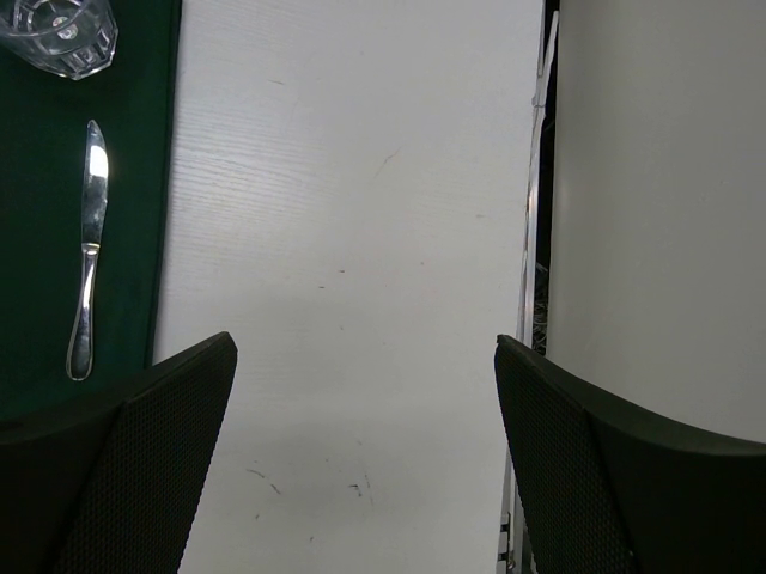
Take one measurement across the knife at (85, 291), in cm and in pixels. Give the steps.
Physical size ≈ 18.5 cm
Opposite edges: (78, 380), (100, 128)
Size in pixels = √((100 - 78)² + (380 - 128)²) = 253 px
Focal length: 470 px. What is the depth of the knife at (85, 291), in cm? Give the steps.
Depth = focal length × physical size / size in pixels = 470 × 18.5 / 253 = 34.4 cm
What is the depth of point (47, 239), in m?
0.332
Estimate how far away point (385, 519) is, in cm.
41.5
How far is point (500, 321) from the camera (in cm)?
44.6
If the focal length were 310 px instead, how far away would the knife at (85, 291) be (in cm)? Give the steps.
Depth = focal length × physical size / size in pixels = 310 × 18.5 / 253 = 22.7 cm
